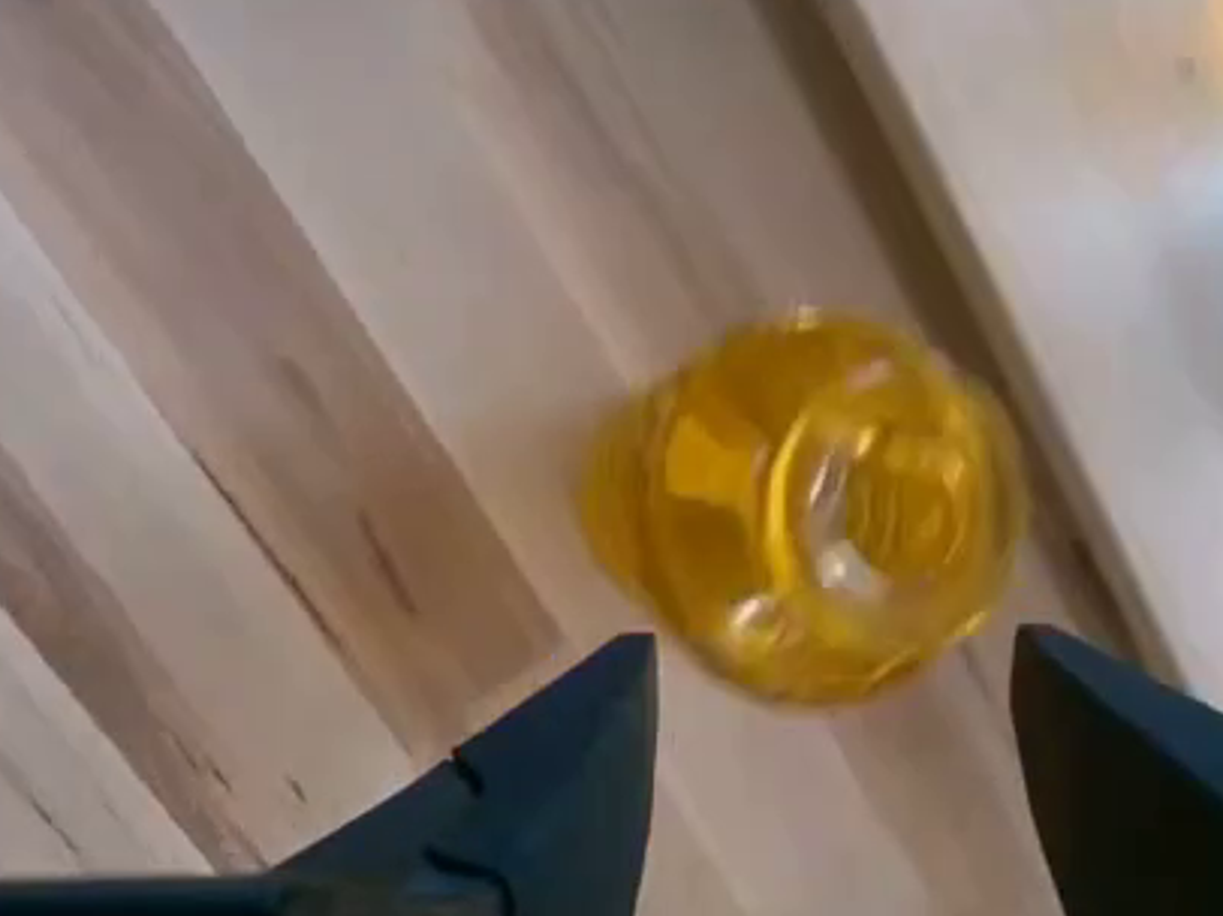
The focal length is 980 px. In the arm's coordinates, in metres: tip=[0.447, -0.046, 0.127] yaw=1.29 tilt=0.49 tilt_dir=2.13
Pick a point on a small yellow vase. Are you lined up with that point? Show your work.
Small yellow vase: at (811, 504)
Spot straight below the gripper: (695, 619)
Error right in the image ≈ 0.013 m
Error up in the image ≈ 0.019 m
Image right, in the arm's axes = (cos(yaw), sin(yaw)) = (cos(1.29), sin(1.29)) = (0.277, 0.961)
Image up, in the arm's axes = (-sin(yaw), cos(yaw)) = (-0.961, 0.277)
Move = error right × image right + error up × image up = 0.013 × (0.277, 0.961) + 0.019 × (-0.961, 0.277) = (-0.015, 0.018) m
New position = tip + move = (0.447, -0.046) + (-0.015, 0.018) = (0.432, -0.028) m
Distance to move = √((-0.015)² + 0.018²) = 0.023 m
Lined up (within 0.02 m)? 0.023 ≥ 0.02, so no
